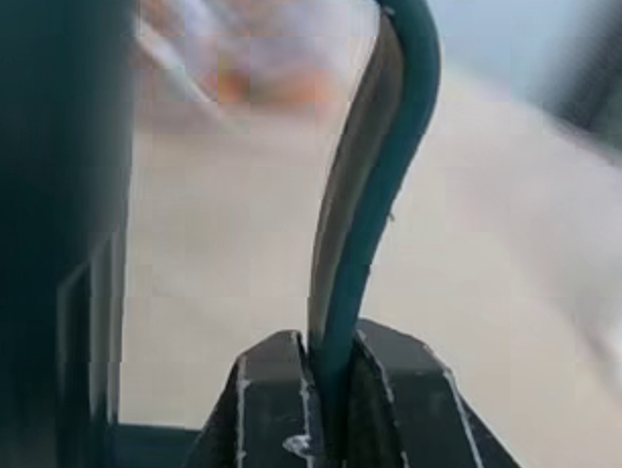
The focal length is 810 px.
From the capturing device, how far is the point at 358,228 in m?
0.079

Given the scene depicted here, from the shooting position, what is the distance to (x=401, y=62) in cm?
7.1

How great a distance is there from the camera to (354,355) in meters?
0.085

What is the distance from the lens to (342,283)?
3.23 inches

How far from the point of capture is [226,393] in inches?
2.99

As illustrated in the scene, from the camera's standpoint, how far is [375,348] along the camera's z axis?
0.270 ft
